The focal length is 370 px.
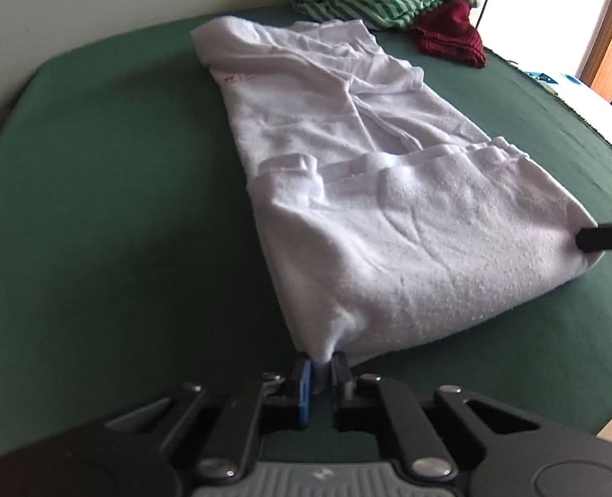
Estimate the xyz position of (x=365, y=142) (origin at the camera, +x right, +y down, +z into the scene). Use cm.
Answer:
(4.3, -7.9, 26.5)

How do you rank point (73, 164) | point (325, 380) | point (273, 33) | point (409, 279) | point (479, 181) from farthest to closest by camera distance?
point (273, 33), point (73, 164), point (479, 181), point (409, 279), point (325, 380)

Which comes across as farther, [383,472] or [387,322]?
[387,322]

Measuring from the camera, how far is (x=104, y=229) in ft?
0.75

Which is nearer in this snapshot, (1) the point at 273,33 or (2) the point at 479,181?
(2) the point at 479,181

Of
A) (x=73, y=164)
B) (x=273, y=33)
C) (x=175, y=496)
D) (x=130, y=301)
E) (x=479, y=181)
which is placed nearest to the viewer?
(x=175, y=496)

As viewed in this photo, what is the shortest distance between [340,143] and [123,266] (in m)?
0.17

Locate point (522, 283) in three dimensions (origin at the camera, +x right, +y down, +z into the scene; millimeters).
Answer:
(119, 17, 178)

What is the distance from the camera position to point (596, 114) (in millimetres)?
766

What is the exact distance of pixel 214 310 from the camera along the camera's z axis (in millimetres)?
193

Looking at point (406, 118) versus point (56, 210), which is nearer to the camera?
point (56, 210)

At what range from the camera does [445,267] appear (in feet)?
0.58

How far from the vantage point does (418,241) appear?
187 millimetres

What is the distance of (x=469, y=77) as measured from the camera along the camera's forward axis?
439 millimetres

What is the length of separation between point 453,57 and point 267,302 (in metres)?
0.49

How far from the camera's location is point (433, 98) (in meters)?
0.34

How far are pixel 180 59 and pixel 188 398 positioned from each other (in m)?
0.47

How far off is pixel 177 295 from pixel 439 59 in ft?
1.62

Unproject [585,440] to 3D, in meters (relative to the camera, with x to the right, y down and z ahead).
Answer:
(0.060, 0.040, 0.054)

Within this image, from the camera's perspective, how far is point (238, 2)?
604mm

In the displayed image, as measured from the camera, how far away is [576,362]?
0.18 meters

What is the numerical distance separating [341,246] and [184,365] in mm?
97

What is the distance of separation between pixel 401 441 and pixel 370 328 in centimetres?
8.8
